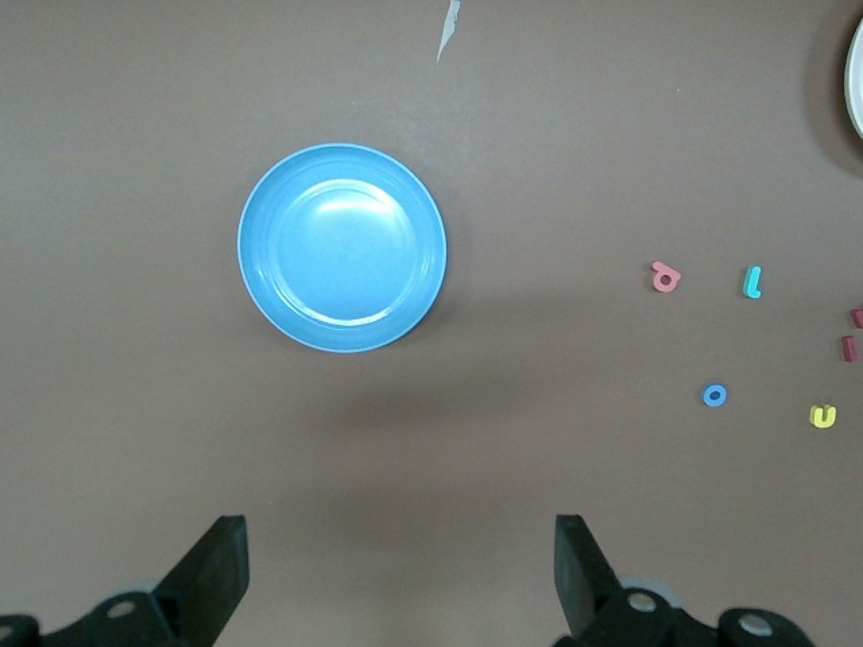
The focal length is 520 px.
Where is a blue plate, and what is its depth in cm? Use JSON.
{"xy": [343, 239], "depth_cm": 51.4}
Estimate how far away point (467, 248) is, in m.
0.523
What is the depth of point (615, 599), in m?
0.109
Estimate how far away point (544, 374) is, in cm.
55.3
